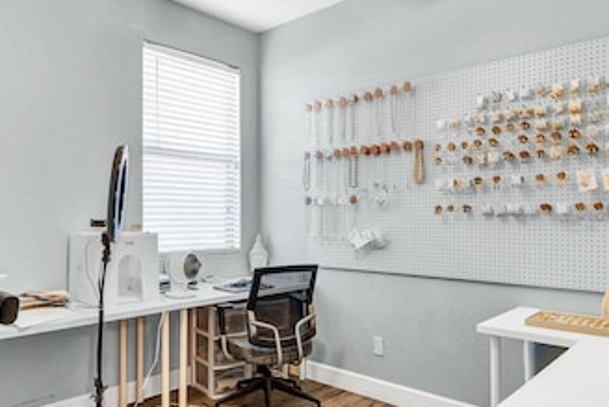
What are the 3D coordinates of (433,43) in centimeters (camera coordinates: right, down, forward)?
(80, -99, 312)

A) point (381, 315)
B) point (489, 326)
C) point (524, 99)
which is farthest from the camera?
point (381, 315)

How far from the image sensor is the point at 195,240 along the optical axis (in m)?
3.67

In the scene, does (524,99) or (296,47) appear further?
(296,47)

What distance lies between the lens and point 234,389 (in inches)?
131

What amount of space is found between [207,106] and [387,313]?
205 cm

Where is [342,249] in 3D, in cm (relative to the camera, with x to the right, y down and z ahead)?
(27, 34, 353)

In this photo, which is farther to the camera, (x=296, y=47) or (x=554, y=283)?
(x=296, y=47)

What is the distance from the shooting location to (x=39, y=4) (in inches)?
112

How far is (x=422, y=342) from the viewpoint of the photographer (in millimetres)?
3093

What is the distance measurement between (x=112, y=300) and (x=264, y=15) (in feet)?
7.93

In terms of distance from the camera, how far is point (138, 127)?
3304mm

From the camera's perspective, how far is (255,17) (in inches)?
151

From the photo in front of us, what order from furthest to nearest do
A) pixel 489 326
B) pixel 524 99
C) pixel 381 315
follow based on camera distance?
pixel 381 315, pixel 524 99, pixel 489 326

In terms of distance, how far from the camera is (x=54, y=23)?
2.90m

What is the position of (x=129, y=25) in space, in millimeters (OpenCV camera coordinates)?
(-1191, -1193, 3252)

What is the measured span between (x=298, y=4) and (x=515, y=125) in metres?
1.82

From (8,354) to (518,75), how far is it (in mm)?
3238

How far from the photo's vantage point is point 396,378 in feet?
10.5

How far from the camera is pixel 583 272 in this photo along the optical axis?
250 cm

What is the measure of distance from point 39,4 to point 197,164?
4.72 ft

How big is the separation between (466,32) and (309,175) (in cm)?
145

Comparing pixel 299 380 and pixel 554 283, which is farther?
pixel 299 380
